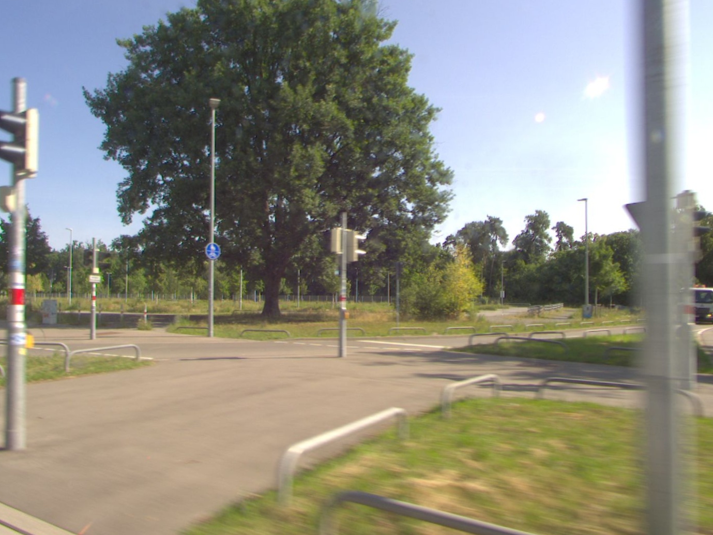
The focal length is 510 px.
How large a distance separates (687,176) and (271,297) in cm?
3141

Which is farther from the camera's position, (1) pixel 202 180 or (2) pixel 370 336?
(1) pixel 202 180

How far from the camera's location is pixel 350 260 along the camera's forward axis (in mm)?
12912

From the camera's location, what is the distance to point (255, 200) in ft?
89.1

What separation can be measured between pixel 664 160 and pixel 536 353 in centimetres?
1203

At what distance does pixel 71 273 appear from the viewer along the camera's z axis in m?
55.1

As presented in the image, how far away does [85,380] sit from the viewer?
8633 mm

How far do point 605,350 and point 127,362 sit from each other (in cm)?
1252

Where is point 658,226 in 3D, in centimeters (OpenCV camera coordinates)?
(164, -21, 285)

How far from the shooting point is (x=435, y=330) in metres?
23.4

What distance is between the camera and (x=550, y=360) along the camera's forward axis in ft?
44.0

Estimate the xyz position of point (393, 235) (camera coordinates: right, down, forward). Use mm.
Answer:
(2097, -1772, 29351)

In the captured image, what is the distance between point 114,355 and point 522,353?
10.7 meters

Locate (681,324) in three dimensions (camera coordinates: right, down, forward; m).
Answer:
(1.72, 0.29, 2.77)

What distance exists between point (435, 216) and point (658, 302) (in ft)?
90.2

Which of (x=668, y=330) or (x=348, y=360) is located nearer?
(x=668, y=330)

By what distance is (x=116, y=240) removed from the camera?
31528 mm

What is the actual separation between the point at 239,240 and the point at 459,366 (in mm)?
14733

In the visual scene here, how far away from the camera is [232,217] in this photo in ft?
76.4

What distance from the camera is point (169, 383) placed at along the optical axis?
838 cm

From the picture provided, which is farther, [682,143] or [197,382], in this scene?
[197,382]

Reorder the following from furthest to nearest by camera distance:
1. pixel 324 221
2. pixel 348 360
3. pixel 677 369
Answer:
pixel 324 221, pixel 348 360, pixel 677 369

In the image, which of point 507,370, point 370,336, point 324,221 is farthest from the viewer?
point 324,221
